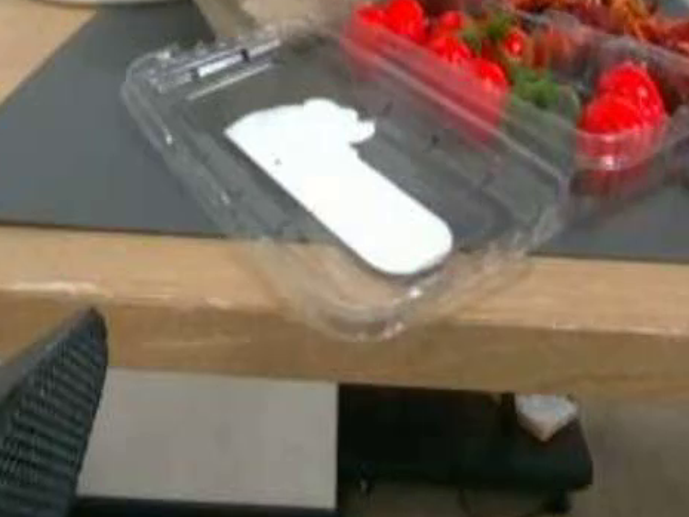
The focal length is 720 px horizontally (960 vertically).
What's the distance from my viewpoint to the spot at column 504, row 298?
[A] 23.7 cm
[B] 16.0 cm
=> A
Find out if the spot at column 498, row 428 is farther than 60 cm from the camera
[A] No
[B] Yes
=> B
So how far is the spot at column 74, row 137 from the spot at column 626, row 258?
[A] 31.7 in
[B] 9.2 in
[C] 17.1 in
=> B
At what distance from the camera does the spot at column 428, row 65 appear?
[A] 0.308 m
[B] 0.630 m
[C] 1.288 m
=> A
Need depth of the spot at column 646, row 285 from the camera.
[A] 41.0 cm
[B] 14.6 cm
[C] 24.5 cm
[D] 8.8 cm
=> C
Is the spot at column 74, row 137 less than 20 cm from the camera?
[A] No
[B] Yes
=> A
